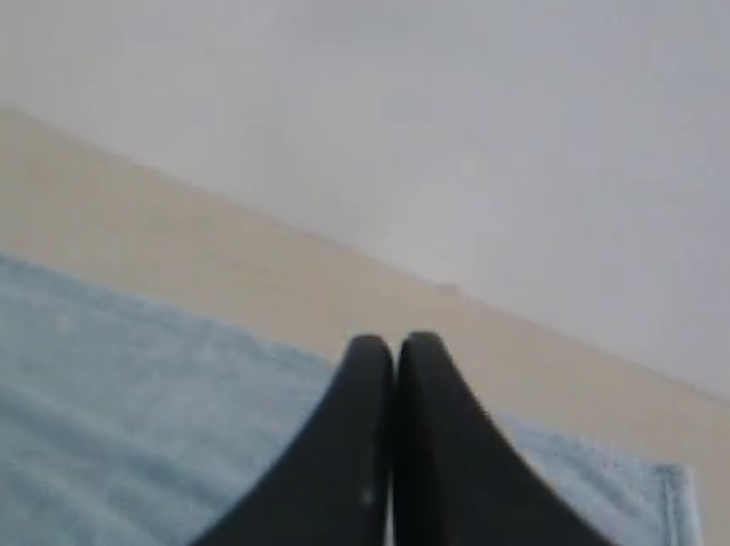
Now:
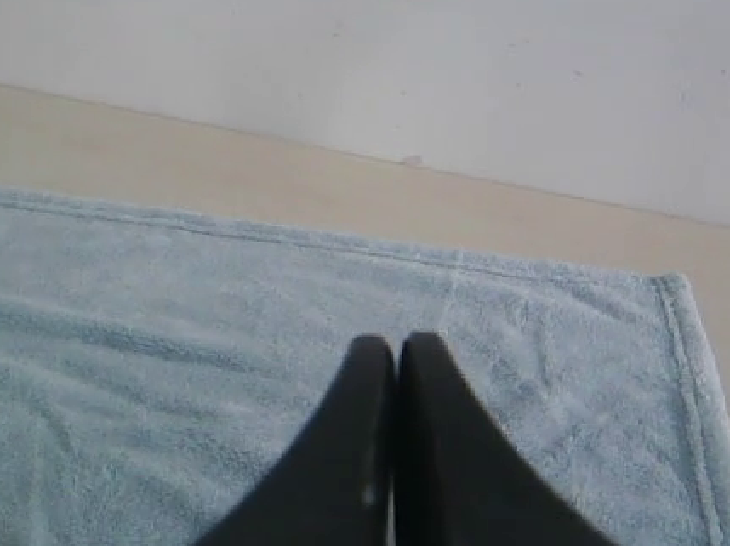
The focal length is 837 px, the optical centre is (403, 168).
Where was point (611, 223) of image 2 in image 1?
[631, 390]
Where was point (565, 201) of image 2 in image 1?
[590, 356]
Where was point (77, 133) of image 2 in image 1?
[145, 218]
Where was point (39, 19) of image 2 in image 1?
[126, 102]
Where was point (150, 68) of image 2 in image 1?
[219, 163]
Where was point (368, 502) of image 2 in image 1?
on the gripper
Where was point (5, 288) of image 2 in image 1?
[66, 398]
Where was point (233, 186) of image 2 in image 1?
[281, 299]
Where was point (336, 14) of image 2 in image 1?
[397, 149]
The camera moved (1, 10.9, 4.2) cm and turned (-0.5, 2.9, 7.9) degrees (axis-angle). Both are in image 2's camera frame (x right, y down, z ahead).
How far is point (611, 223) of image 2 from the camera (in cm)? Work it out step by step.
Same point in image 1: (631, 390)
Lens distortion: small
Without the rotation = (631, 390) rotated by (0.5, -2.9, -7.9) degrees = (613, 349)
Parallax in y = 349 − 223 = 126 px
Pixels from centre = 349 − 168 = 181 px
Depth = (focal length × move down − pixels from centre × move ahead) ÷ parallax = (837 × 10.9 − 181 × 4.2) ÷ 126 = (9123.3 − 760.2) ÷ 126 = 8363.1 ÷ 126 = 66.4 cm
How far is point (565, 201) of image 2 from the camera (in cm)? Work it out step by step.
Same point in image 1: (590, 356)
Lens distortion: small
Without the rotation = (590, 356) rotated by (0.5, -2.9, -7.9) degrees = (569, 322)
Parallax in y = 322 − 201 = 121 px
Pixels from centre = 322 − 168 = 154 px
Depth = (focal length × move down − pixels from centre × move ahead) ÷ parallax = (837 × 10.9 − 154 × 4.2) ÷ 121 = (9123.3 − 646.8) ÷ 121 = 8476.5 ÷ 121 = 70.1 cm
